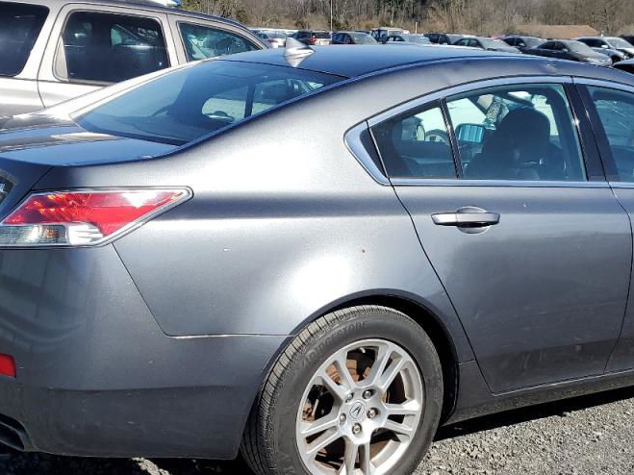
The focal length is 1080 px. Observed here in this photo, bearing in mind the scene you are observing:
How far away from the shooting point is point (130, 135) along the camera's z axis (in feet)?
13.6

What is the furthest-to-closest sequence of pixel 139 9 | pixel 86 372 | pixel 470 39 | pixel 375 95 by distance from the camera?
1. pixel 470 39
2. pixel 139 9
3. pixel 375 95
4. pixel 86 372

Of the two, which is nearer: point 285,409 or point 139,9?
point 285,409

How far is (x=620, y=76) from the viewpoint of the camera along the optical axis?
4863 millimetres

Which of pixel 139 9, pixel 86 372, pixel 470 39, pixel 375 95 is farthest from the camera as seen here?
pixel 470 39

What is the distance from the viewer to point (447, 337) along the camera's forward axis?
399 cm

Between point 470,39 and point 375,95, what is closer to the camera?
point 375,95

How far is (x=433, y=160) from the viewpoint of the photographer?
412 cm

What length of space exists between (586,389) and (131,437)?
2011mm

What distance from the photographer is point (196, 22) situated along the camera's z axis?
8871 millimetres

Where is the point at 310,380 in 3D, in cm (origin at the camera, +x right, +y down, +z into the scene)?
(-2, 49, 368)

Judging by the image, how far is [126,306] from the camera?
11.2ft

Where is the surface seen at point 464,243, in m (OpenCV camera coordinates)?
(0.55, 0.02, 4.00)

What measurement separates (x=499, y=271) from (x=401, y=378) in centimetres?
56

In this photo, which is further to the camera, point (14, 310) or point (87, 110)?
point (87, 110)

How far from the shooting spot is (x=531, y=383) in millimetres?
4293

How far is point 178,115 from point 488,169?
1221mm

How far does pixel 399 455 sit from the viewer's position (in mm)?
3984

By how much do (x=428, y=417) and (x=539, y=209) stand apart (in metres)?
0.94

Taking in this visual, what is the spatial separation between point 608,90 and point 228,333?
2.21 metres

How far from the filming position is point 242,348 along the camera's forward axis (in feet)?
11.6

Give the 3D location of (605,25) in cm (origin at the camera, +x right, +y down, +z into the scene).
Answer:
(1893, -1391, 7066)

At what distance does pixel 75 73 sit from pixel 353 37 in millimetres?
29117
